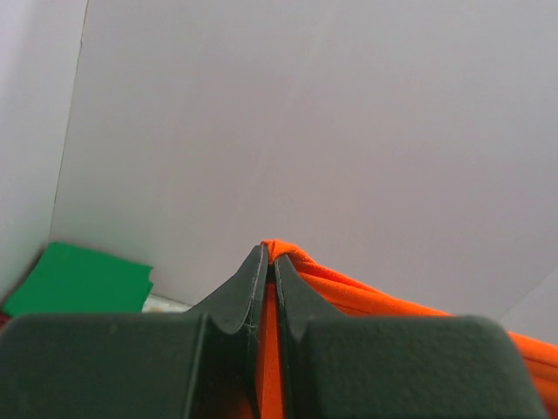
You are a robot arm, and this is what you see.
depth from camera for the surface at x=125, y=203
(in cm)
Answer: 76.4 centimetres
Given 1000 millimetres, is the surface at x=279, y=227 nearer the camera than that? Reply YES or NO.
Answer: YES
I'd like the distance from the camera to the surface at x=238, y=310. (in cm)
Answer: 7.9 centimetres
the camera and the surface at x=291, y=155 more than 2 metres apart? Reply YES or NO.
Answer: NO
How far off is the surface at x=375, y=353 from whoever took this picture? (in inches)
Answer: 1.2 inches
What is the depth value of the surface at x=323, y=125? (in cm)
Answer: 70.2 centimetres
